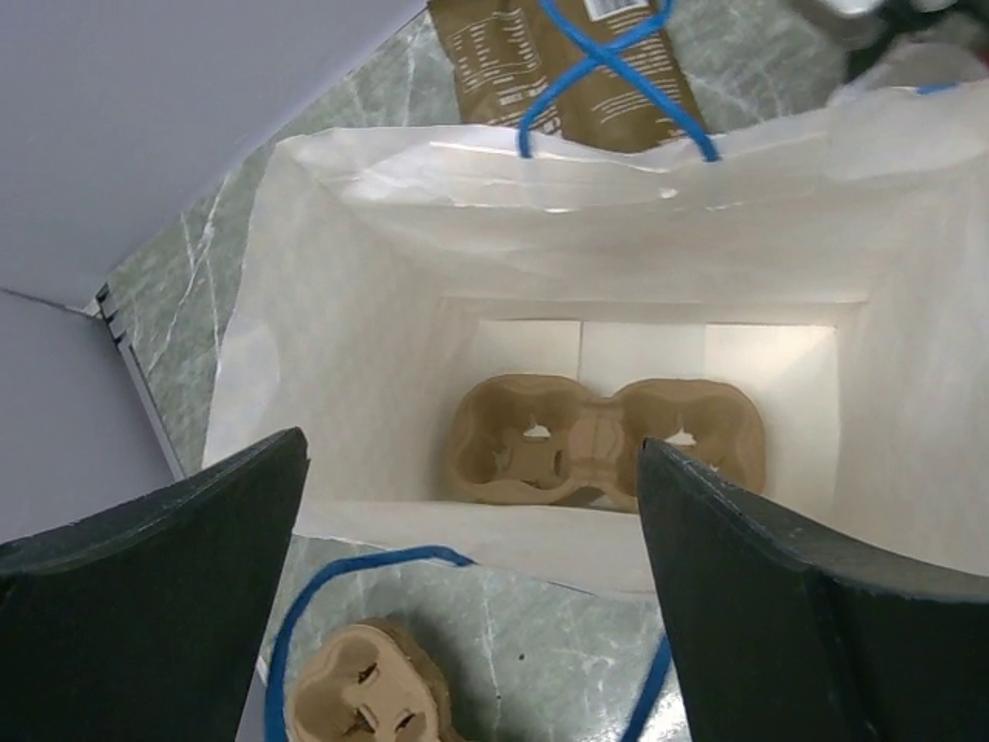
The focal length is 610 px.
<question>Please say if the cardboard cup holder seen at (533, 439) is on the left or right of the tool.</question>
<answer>right</answer>
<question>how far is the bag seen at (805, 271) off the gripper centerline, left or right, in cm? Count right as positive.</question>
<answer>+17.7</answer>
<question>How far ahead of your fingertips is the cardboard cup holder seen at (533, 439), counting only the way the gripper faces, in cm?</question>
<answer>18.2</answer>
